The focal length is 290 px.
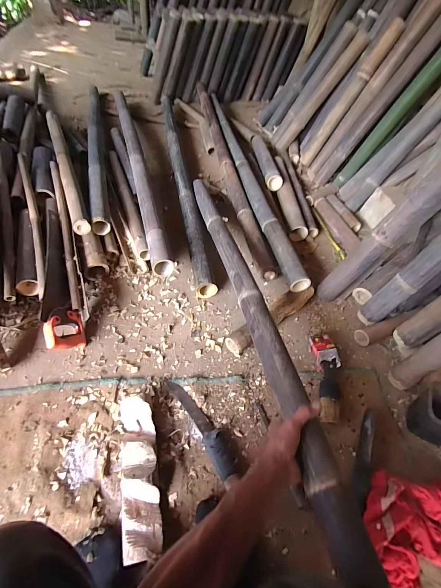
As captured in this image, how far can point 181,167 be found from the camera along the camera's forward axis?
1349mm

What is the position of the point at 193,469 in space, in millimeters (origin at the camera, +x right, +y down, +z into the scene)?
(-61, 394, 650)

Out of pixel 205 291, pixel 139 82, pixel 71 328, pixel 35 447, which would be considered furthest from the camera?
pixel 139 82

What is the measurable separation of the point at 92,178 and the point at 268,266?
74.8cm

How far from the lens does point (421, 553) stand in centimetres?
58.2

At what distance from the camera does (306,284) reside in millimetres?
923

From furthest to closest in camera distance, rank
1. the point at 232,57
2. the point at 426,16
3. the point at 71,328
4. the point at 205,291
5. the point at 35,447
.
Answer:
the point at 232,57 > the point at 426,16 > the point at 205,291 > the point at 71,328 > the point at 35,447

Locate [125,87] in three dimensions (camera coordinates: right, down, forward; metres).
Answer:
(-0.665, -1.443, 2.026)

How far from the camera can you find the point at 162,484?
2.023 ft

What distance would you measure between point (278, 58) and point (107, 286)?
6.597ft

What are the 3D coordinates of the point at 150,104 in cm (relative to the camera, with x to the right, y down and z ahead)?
(-45.8, -124.5, 190.3)

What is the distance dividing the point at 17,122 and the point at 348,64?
1.581 metres

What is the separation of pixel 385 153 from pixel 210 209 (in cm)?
76.3

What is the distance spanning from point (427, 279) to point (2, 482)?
43.79 inches

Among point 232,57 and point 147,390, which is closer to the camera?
point 147,390

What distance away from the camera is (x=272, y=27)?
1832 mm

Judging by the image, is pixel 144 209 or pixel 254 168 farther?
pixel 254 168

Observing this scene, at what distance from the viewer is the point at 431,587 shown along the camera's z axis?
56.6cm

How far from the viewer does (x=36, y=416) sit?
2.225ft

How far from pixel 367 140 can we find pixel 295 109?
47.5 centimetres

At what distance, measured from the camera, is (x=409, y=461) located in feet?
2.253

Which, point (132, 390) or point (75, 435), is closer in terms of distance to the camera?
point (75, 435)

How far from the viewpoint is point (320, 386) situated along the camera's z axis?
2.625 feet
